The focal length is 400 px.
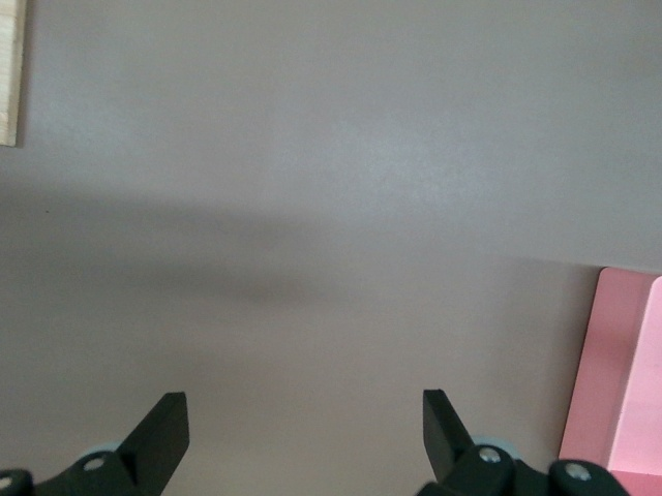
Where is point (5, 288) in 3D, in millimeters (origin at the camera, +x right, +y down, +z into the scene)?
(-451, 54, 546)

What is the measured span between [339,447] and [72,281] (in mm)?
445

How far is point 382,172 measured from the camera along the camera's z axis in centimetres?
52.5

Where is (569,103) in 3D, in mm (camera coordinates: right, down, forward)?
(305, -189, 513)

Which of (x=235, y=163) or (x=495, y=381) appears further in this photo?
(x=495, y=381)

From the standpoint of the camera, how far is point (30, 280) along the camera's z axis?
54.4 cm

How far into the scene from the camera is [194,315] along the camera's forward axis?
21.80 inches

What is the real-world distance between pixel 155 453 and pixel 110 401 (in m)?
0.547

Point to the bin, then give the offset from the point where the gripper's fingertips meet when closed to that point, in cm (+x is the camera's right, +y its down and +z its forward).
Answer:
[621, 383], offset (35.7, 10.2, 31.3)

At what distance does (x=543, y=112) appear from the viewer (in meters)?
0.514

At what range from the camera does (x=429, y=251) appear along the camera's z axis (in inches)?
21.34

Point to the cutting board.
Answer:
(11, 71)

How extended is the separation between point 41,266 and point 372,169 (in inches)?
18.41

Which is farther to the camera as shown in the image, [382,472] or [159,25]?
[382,472]

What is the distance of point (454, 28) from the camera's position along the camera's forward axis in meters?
0.498

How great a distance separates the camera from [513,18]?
49.7 centimetres

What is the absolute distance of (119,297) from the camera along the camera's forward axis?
54.9 cm

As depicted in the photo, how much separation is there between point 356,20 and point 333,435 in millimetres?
567

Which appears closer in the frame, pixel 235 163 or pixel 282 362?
pixel 235 163
